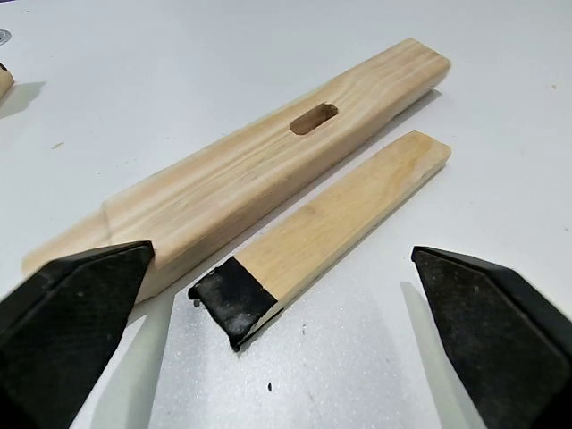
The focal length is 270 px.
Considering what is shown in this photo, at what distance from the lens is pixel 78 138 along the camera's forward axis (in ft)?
0.524

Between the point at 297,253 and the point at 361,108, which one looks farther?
the point at 361,108

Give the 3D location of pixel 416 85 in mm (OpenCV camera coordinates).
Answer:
(81, -89, 166)

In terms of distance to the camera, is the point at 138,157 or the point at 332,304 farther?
the point at 138,157

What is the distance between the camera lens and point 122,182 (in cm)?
14.0

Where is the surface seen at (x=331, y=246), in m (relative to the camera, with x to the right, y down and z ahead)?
(0.020, 0.007, 0.115)

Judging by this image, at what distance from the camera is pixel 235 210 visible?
0.116 m

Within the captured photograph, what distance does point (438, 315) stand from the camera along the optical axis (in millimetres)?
84

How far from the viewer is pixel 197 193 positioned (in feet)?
0.393

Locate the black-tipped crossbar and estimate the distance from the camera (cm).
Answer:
(340, 214), 12.4 cm

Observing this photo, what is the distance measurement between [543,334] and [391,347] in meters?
0.059

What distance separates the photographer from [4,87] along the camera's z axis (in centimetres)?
18.8

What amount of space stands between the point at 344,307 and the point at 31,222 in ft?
0.487

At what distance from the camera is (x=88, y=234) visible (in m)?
0.109

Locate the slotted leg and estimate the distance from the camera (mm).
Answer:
(260,161), 131 mm

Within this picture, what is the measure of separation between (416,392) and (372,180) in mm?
92

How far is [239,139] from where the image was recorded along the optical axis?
0.138 metres

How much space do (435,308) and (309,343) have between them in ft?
0.154
